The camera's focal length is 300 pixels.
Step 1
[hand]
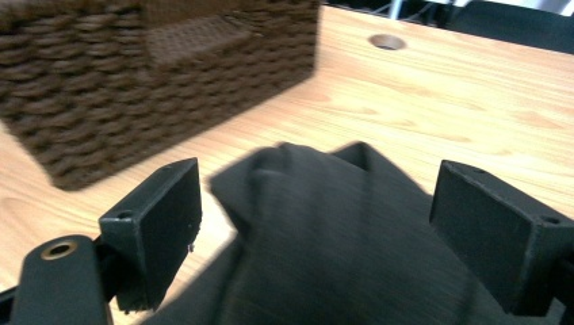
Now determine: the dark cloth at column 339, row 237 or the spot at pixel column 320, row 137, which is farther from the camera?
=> spot at pixel column 320, row 137
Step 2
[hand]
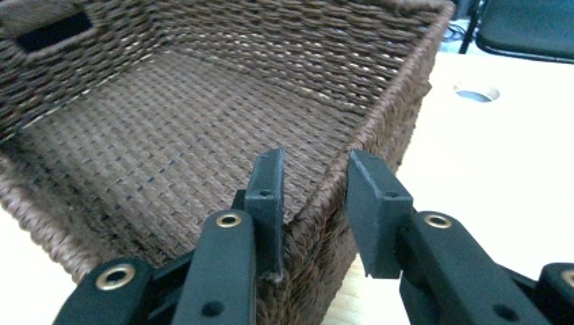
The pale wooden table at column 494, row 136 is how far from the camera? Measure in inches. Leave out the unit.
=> 11.0
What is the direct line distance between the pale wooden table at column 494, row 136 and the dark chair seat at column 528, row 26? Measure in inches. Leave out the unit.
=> 30.0
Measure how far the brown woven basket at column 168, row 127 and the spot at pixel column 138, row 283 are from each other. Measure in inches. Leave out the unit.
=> 10.8
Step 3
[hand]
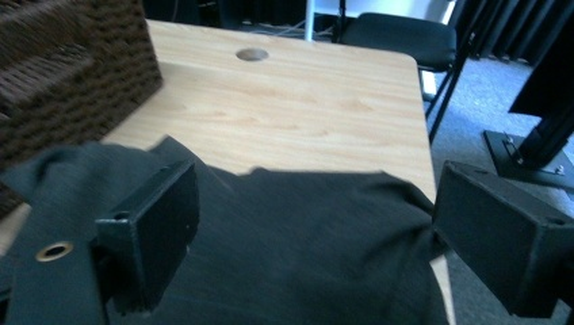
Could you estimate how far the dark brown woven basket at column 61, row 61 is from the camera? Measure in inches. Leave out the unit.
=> 9.5
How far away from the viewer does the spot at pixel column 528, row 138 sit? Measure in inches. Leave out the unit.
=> 46.5
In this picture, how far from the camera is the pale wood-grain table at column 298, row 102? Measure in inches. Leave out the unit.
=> 14.1
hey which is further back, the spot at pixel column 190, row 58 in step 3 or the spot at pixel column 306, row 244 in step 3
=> spot at pixel column 190, row 58 in step 3
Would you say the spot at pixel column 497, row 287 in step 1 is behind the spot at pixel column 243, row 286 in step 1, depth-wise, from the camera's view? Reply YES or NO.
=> NO.
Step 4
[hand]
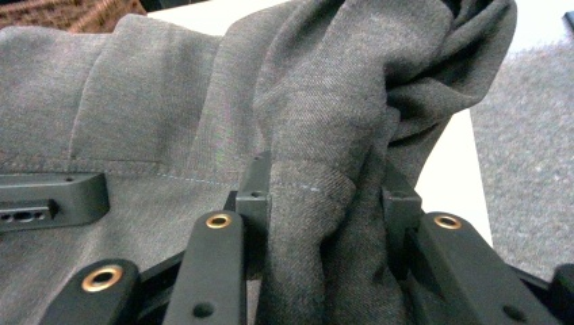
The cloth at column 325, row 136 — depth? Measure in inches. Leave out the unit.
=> 2.8
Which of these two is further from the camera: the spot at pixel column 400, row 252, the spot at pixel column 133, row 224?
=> spot at pixel column 133, row 224
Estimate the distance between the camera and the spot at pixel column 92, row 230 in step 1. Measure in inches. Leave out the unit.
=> 7.4
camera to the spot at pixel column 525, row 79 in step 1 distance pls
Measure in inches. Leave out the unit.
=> 13.3
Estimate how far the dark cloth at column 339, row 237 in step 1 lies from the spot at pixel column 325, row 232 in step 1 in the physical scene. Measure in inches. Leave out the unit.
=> 0.3
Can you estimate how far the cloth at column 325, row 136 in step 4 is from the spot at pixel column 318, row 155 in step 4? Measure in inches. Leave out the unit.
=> 0.2
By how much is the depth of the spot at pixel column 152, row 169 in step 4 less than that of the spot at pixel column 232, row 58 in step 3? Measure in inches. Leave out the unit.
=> 12.8
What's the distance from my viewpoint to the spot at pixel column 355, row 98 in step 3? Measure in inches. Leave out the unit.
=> 14.6
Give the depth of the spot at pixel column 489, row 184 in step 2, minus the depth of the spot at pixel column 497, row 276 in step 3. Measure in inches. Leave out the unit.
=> 6.7
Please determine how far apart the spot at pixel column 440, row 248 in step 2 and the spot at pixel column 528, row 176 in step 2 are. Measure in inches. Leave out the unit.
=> 9.8
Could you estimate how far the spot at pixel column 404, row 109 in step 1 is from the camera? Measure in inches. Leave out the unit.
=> 11.5
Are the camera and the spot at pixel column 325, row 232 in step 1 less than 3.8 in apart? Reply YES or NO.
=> NO.
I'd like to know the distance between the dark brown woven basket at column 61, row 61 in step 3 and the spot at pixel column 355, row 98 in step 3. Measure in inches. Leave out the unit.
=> 11.9
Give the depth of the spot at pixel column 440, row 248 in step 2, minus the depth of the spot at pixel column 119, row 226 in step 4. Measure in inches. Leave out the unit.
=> -2.0
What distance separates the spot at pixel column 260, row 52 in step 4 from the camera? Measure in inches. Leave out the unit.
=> 4.9
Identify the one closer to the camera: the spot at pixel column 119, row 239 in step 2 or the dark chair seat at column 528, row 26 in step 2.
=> spot at pixel column 119, row 239 in step 2
